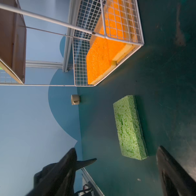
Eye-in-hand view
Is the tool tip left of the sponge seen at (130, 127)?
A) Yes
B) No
A)
